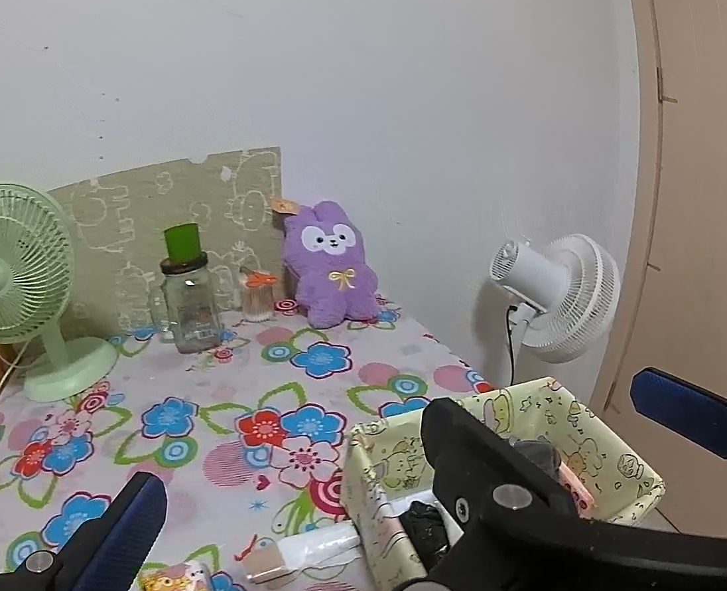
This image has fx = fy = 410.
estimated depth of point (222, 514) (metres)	0.307
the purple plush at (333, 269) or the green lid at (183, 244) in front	green lid
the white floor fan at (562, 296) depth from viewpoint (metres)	0.780
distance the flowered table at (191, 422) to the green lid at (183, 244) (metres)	0.251
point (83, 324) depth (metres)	0.610
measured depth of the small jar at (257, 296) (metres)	0.655
